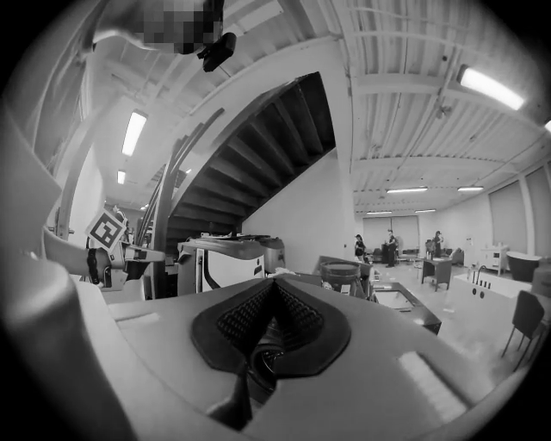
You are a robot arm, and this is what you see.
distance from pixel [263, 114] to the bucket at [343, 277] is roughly 4.5 feet
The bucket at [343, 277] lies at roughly 1.4 feet from the camera.
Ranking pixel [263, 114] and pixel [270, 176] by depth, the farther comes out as pixel [270, 176].
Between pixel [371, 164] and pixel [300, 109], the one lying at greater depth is pixel [371, 164].
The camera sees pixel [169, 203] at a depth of 4.4 feet.
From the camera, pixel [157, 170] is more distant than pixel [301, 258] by 1.0 feet.
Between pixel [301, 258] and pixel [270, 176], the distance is 4.1 feet.
